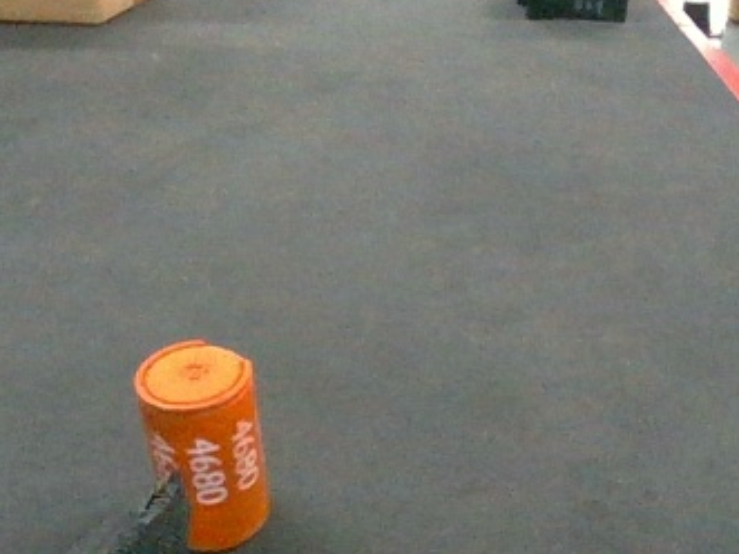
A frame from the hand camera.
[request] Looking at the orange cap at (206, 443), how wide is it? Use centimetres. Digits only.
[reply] 4.3
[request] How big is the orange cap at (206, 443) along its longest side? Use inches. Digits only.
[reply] 3.5
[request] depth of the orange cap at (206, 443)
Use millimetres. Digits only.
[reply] 349
